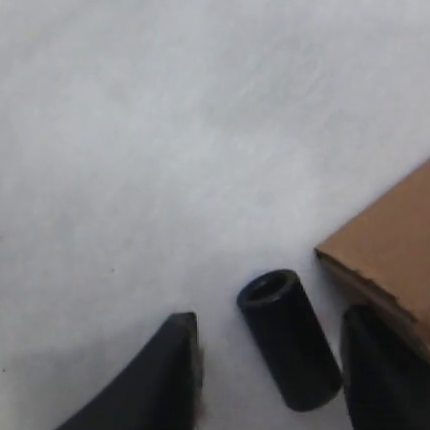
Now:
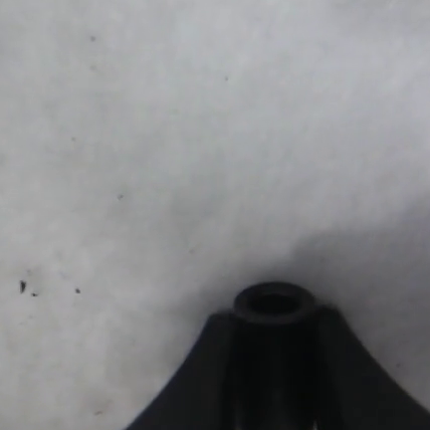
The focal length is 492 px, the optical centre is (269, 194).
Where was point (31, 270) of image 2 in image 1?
out of view
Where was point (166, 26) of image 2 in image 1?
[63, 218]
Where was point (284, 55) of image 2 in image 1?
[160, 242]
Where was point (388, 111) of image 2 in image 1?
[235, 282]
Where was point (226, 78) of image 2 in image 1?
[111, 258]
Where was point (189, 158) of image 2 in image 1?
[70, 320]
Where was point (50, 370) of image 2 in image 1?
out of view
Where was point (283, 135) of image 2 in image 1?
[154, 300]
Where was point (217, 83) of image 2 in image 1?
[102, 261]
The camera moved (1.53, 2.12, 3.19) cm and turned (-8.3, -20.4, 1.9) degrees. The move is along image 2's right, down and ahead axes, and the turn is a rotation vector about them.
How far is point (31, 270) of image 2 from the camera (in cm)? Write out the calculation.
Same point in image 1: out of view, so can't triangulate
Depth ≈ 11.6 cm
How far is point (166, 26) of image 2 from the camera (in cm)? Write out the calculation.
Same point in image 1: (63, 218)
Lens distortion: small
With the camera's turn undone = (63, 218) rotated by (8.3, 20.4, -1.9) degrees = (249, 150)
Parallax in y = 150 − 26 = 124 px
Pixels from centre = 150 − 194 = -44 px
Depth = (focal length × move down − pixels from centre × move ahead) / parallax = (492 × 2.12 − (-44) × 3.19) / 124 = (1043.04 − (-140.36)) / 124 = 1183.4 / 124 = 9.5 cm
